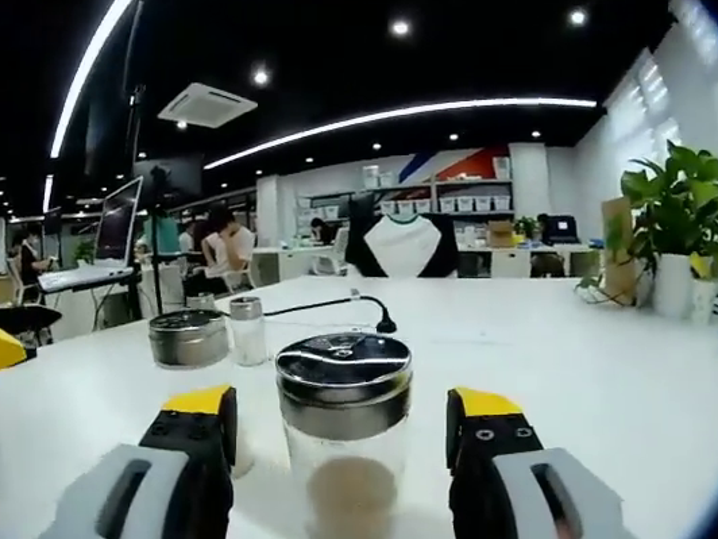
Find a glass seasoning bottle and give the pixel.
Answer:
(344, 458)

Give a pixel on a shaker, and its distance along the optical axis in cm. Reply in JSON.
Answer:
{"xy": [246, 331], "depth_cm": 34.1}

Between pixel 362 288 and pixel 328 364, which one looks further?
pixel 362 288

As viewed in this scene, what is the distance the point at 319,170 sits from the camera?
562.6 centimetres

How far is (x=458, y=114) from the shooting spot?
3872 millimetres

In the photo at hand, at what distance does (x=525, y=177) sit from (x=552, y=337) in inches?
188.60

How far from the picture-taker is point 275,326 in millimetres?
531

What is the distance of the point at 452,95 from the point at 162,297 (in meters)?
4.129

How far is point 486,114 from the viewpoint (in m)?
3.749

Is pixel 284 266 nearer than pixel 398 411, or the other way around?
pixel 398 411

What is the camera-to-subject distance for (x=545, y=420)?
190 millimetres

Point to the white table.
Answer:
(640, 400)

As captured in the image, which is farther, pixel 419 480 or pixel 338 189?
pixel 338 189

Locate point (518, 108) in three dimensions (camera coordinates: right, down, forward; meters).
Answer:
(2.523, -2.447, 3.386)

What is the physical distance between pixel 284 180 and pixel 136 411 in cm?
614.1

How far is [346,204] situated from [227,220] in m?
2.066

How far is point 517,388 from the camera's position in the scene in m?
0.255

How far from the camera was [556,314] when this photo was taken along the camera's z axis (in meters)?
0.475

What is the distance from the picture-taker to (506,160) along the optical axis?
4149 mm

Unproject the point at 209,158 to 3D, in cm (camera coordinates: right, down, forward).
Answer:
(-273.9, -205.1, 446.9)
